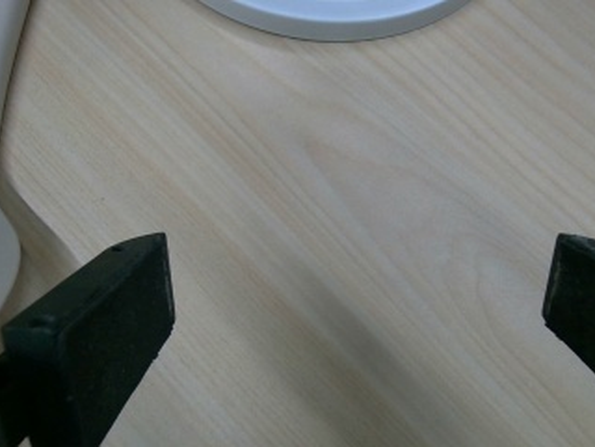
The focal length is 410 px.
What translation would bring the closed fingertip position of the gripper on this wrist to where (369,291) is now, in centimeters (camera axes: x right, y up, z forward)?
(1.3, -2.1, 4.9)

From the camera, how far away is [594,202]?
16.9 cm

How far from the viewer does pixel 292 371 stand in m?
0.154

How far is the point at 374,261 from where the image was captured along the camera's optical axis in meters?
0.164

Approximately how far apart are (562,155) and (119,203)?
0.633ft

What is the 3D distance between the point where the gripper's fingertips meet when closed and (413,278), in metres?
0.061

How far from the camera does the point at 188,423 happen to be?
0.494 ft

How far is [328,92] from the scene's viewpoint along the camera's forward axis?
0.181m

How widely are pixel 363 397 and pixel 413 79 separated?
139 millimetres

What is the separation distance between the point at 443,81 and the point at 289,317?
0.127 meters

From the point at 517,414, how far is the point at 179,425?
0.419ft

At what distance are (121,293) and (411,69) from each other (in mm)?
162

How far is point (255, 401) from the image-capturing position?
0.499ft

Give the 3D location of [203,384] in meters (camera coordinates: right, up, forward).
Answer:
(-0.035, -0.060, 0.153)

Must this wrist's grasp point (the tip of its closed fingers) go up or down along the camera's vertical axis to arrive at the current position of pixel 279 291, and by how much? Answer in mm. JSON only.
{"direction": "down", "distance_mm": 20}

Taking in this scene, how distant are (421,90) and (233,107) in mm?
85

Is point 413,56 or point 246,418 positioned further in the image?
point 413,56

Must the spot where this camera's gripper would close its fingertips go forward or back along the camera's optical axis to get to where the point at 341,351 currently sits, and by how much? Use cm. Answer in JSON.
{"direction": "forward", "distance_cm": 4.4}

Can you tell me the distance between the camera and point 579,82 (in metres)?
0.182

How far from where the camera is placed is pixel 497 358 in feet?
0.506

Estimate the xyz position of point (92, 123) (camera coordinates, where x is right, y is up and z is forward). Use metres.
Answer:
(-0.088, 0.043, 0.178)

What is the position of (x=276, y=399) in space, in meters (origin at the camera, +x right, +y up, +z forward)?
(-0.008, -0.066, 0.152)

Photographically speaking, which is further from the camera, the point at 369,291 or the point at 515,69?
the point at 515,69

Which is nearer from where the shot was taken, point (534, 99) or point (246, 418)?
point (246, 418)

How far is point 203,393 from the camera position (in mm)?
153
